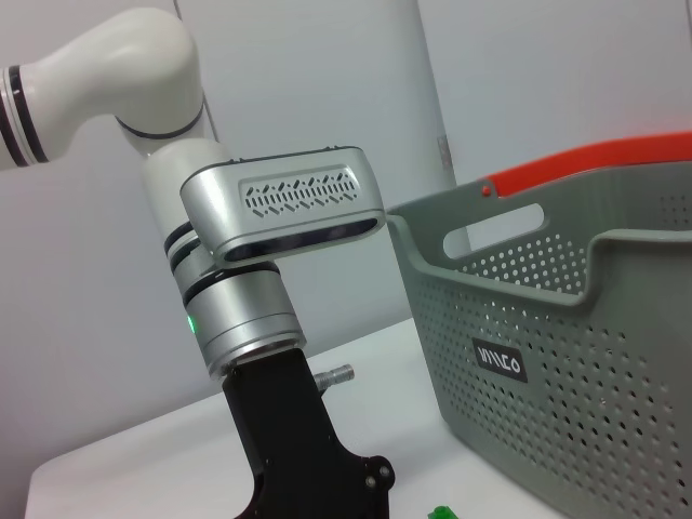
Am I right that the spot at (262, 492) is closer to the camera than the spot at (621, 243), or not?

no

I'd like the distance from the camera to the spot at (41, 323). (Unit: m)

I'd estimate 0.790 meters.

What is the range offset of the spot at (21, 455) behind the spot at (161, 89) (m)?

It's 0.342 meters farther away.

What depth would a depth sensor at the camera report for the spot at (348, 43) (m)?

It's roughly 0.869 meters from the lens.

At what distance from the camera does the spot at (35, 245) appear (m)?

The spot at (35, 245) sits about 0.777 meters away.

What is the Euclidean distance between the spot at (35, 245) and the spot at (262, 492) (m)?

~0.547 meters

